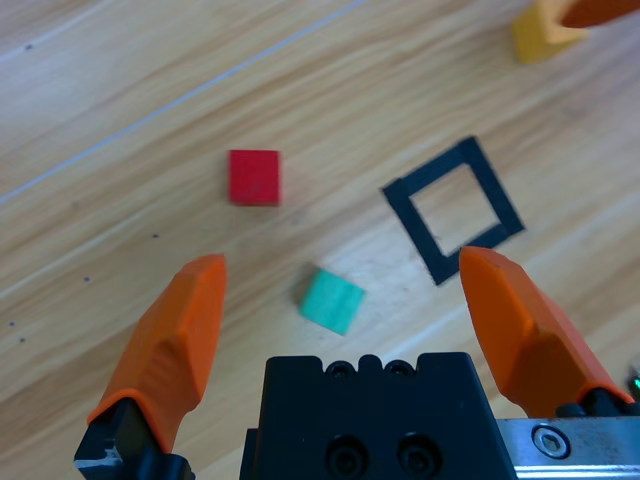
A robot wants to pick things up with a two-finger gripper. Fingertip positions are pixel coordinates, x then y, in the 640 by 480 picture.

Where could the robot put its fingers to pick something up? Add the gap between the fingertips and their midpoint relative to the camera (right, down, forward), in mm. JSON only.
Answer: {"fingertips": [[220, 180], [292, 182]], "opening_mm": 60, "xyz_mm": [-52, -52, 330]}

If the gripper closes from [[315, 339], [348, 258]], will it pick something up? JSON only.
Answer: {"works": true}

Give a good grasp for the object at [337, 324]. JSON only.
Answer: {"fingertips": [[295, 280], [360, 312]]}

